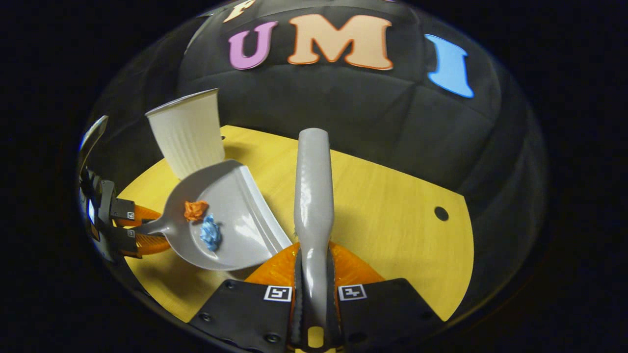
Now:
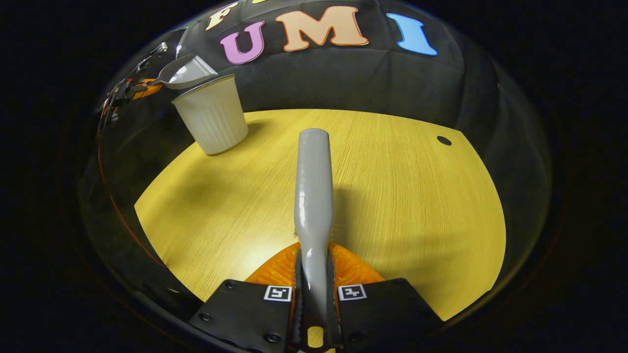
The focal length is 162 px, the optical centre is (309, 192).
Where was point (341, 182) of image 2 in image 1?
hidden
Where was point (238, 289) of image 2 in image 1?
on the gripper
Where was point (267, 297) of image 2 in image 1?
on the gripper
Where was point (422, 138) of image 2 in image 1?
[415, 207]
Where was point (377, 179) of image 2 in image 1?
hidden
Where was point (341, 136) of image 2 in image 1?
hidden
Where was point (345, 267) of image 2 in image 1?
on the gripper
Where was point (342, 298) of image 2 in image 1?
on the gripper
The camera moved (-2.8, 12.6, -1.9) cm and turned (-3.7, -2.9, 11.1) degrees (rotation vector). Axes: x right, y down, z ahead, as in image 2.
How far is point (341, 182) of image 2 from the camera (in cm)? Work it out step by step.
In image 1: hidden, so can't triangulate
Depth: about 23.9 cm
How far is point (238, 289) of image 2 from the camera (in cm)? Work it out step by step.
In image 1: it moves with the camera, so can't triangulate
Depth: about 6.4 cm
